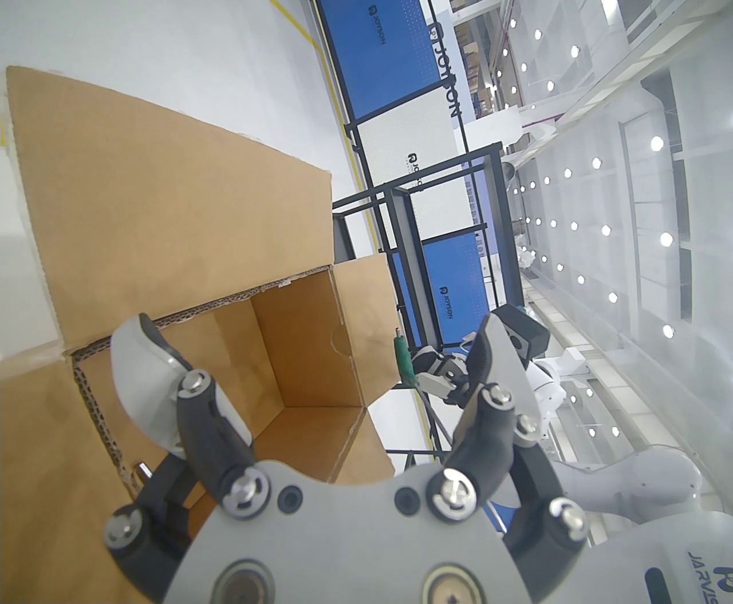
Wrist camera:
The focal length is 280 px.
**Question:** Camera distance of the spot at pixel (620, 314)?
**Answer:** Roughly 447 centimeters.

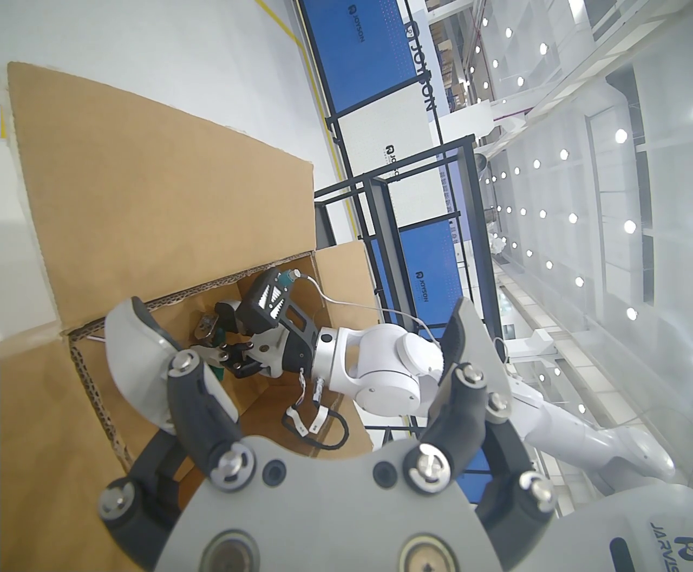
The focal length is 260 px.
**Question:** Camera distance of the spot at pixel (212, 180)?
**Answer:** Roughly 19 centimeters.

